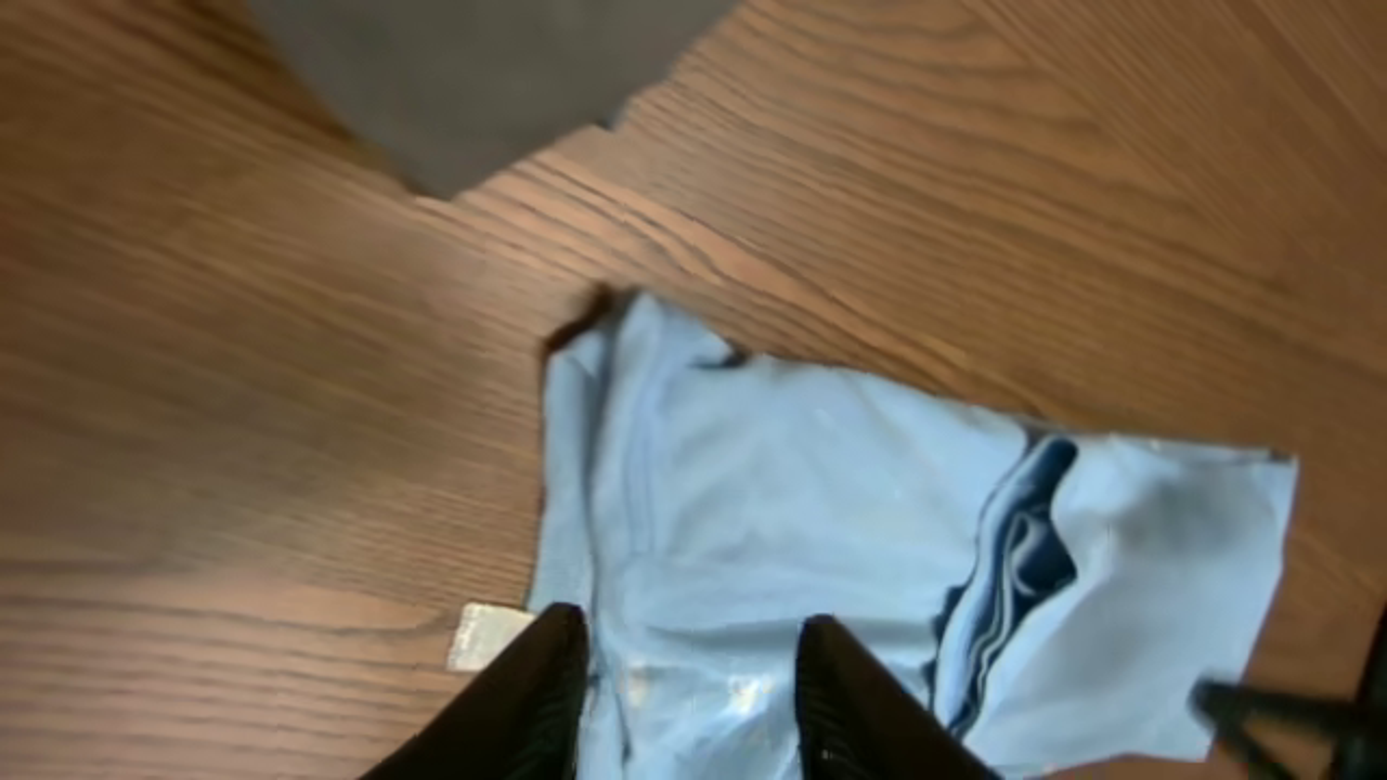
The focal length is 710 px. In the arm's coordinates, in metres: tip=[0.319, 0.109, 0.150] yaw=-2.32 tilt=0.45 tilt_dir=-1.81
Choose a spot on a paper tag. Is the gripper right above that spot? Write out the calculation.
Paper tag: pixel (493, 625)
Where the gripper would land: (510, 383)
Gap right in the picture ≈ -0.011 m
Gap up in the picture ≈ -0.091 m
Picture right, in the arm's axes = (cos(yaw), sin(yaw)) = (cos(-2.32), sin(-2.32)) = (-0.681, -0.732)
Picture up, in the arm's axes = (-sin(yaw), cos(yaw)) = (0.732, -0.681)
Move = gap right × picture right + gap up × picture up = -0.011 × (-0.681, -0.732) + (-0.091) × (0.732, -0.681) = (-0.059, 0.070) m
Goal = tip + move = (0.319, 0.109) + (-0.059, 0.070) = (0.260, 0.179) m
Length of the move = √((-0.059)² + 0.070²) = 0.092 m
Lined up (within 0.02 m)? 0.092 ≥ 0.02, so no
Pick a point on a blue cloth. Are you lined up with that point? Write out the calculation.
Blue cloth: pixel (1043, 562)
Where the gripper would land: (510, 383)
Gap right in the picture ≈ 0.256 m
Gap up in the picture ≈ -0.112 m
Picture right, in the arm's axes = (cos(yaw), sin(yaw)) = (cos(-2.32), sin(-2.32)) = (-0.681, -0.732)
Picture up, in the arm's axes = (-sin(yaw), cos(yaw)) = (0.732, -0.681)
Move = gap right × picture right + gap up × picture up = 0.256 × (-0.681, -0.732) + (-0.112) × (0.732, -0.681) = (-0.256, -0.111) m
Goal = tip + move = (0.319, 0.109) + (-0.256, -0.111) = (0.063, -0.002) m
Length of the move = √((-0.256)² + (-0.111)²) = 0.279 m
Lined up (within 0.02 m)? 0.279 ≥ 0.02, so no
